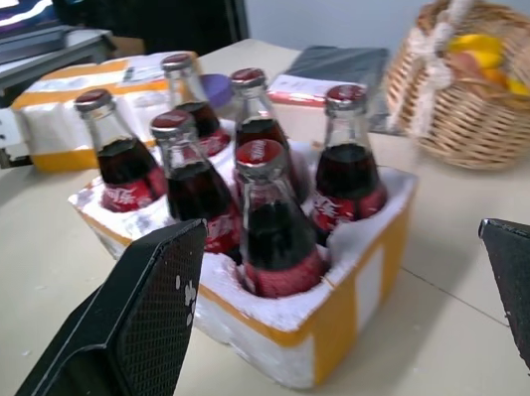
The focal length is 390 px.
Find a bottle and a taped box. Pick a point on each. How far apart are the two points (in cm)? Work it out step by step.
Bottle: at (133, 177), depth ~ 31.8 cm
Taped box: at (294, 336), depth ~ 21.5 cm
Gap across the image ~ 16.1 cm
Depth gap = 31.8 - 21.5 = 10.3 cm
Distance = sqrt(gap across the image**2 + depth gap**2) = sqrt(16.1**2 + 10.3**2) = 19.1 cm
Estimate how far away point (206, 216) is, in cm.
26.4
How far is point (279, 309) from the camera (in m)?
0.223
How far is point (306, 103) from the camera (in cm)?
62.4
